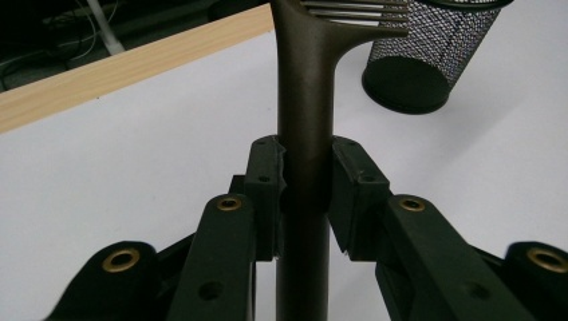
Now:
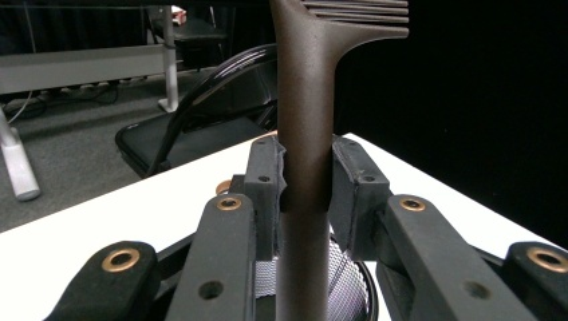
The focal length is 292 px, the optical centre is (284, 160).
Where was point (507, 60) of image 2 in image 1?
out of view
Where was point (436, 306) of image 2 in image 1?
on the gripper
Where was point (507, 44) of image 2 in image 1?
out of view
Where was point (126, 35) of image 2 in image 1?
out of view
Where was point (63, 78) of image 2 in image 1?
out of view
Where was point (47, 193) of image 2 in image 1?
hidden
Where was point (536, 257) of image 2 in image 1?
on the gripper
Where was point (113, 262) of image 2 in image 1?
on the gripper
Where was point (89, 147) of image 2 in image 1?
hidden
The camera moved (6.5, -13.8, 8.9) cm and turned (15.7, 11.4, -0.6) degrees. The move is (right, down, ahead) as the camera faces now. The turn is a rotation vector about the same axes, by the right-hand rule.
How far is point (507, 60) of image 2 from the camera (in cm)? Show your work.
Match in image 1: out of view, so can't triangulate
Depth by eye ≈ 77.6 cm
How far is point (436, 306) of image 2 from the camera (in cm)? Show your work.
Match in image 1: it moves with the camera, so can't triangulate
Depth by eye ≈ 5.0 cm
